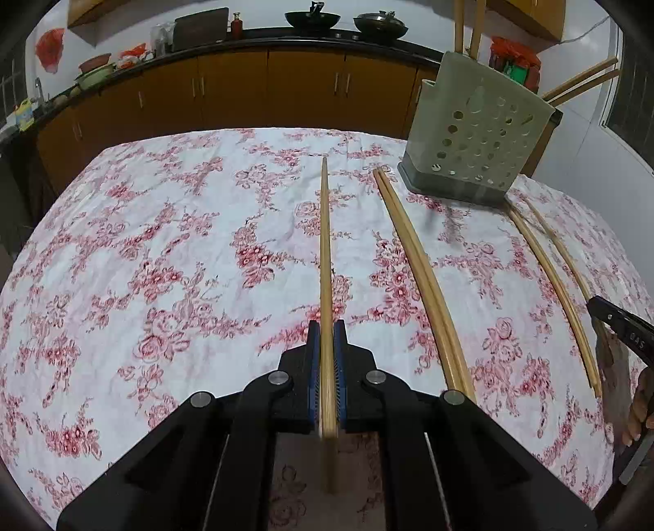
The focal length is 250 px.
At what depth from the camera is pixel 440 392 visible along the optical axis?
0.114 metres

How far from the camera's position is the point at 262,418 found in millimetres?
60

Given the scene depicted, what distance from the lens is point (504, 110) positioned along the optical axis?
14.9 centimetres

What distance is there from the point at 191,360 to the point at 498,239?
0.267 m

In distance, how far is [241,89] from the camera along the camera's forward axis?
1.029m

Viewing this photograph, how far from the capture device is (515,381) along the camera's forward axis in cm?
11.7

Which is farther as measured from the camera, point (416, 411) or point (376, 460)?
point (376, 460)

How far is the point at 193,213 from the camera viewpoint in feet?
0.595

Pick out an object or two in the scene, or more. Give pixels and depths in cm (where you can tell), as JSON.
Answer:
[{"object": "red plastic bag", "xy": [49, 49]}, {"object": "desk", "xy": [164, 244], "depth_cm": 15.8}]

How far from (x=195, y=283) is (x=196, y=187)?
112mm

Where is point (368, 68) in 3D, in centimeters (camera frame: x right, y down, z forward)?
(21.1, -99.2, 97.4)

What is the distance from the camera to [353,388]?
3.03 inches

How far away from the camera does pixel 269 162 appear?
9.44 inches

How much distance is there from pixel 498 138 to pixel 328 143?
0.639 feet

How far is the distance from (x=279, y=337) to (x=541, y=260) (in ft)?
0.862

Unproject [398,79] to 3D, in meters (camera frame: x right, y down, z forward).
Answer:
(0.375, -0.968, 1.012)

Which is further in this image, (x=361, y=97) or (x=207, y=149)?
(x=361, y=97)
